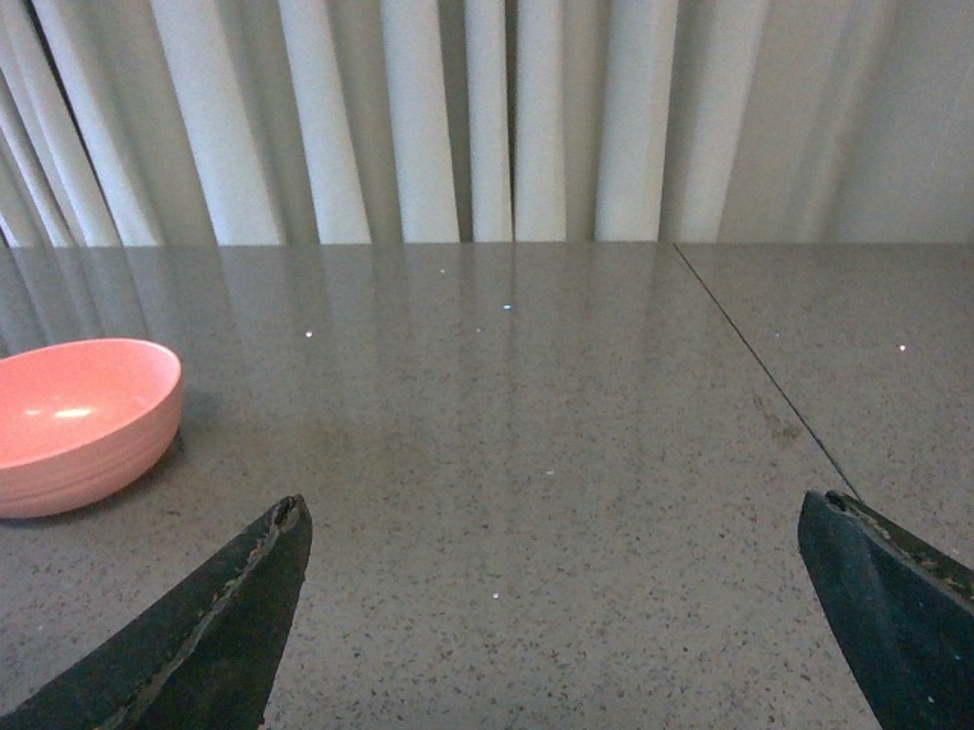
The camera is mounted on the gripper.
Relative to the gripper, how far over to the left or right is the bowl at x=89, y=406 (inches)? Looks like 10.5 in to the left.
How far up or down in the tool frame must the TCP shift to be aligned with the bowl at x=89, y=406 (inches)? Move 5.7 in down.
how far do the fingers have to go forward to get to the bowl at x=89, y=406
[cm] About 24.9 cm along the axis.
